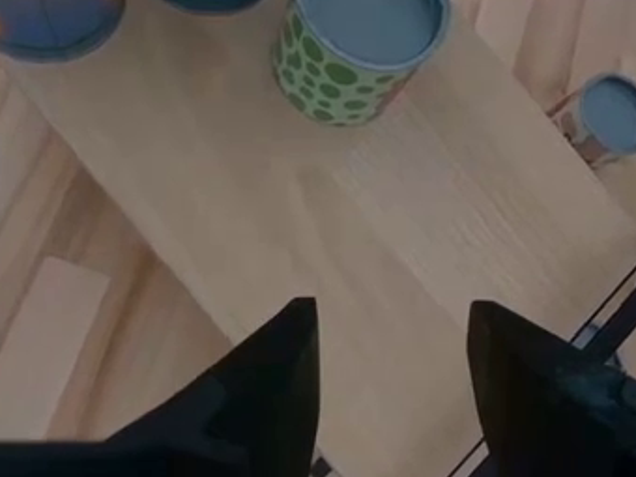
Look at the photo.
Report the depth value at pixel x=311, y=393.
9.3 cm
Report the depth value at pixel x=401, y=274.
27.3 cm
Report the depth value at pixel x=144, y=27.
27.2 cm
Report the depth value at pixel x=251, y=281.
25.8 cm
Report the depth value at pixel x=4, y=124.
39.1 cm
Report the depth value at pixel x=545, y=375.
7.5 cm
